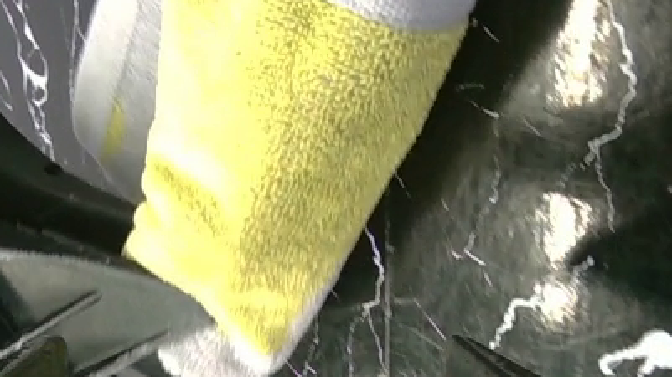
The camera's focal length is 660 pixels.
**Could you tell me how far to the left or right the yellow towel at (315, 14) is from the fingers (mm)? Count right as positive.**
+13

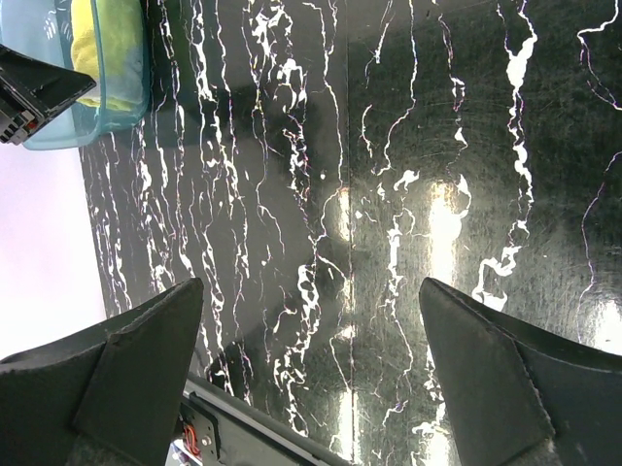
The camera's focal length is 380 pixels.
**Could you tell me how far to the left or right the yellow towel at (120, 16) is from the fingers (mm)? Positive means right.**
-218

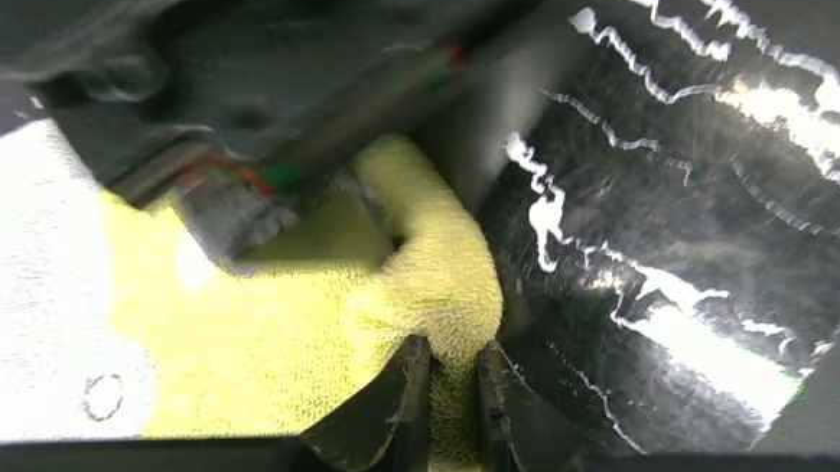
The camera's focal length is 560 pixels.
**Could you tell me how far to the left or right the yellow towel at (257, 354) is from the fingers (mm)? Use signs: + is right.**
-61

